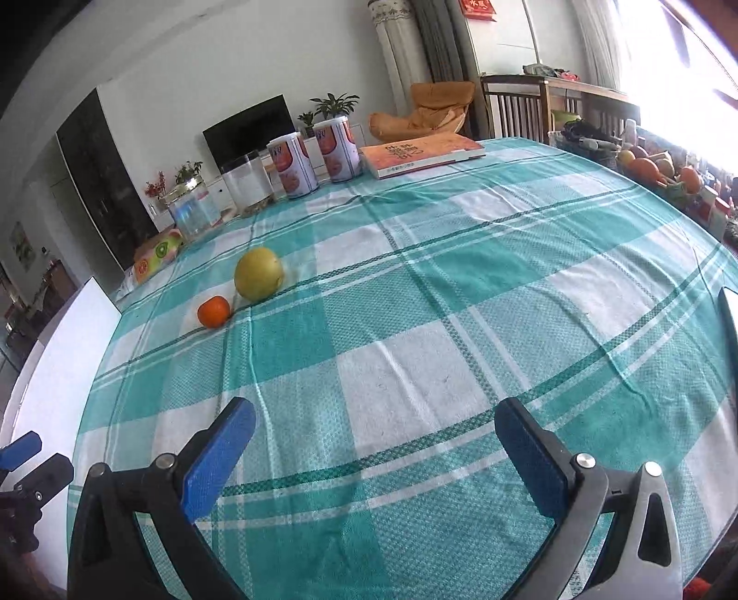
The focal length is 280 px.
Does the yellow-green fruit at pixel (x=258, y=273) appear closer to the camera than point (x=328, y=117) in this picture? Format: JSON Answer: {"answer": true}
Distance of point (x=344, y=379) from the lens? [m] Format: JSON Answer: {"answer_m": 0.176}
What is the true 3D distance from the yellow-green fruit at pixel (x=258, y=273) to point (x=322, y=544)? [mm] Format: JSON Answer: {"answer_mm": 215}
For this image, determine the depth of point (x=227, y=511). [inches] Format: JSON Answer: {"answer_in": 4.8}
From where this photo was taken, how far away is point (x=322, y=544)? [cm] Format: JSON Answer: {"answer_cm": 10.5}
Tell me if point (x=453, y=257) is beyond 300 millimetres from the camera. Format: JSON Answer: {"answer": false}
